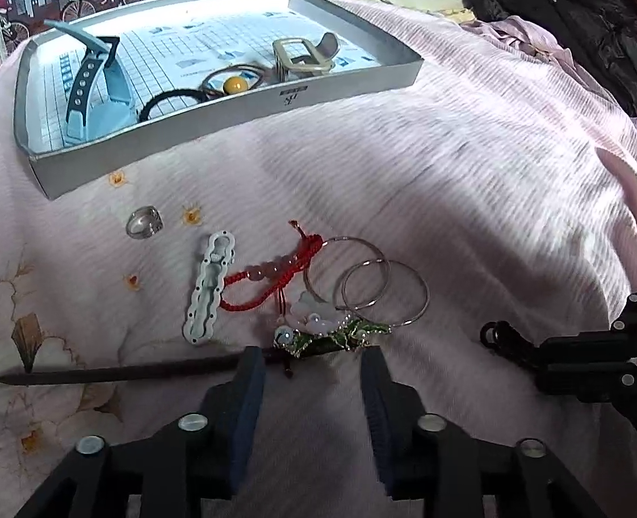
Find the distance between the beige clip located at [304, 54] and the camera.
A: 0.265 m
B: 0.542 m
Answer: A
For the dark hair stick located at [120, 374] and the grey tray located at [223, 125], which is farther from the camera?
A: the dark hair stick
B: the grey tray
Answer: B
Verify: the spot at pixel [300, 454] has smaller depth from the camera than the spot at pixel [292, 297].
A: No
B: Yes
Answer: B
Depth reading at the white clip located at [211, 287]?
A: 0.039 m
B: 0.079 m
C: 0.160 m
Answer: C
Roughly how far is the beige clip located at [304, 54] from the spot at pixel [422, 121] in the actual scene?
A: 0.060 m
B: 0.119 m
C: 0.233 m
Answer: B
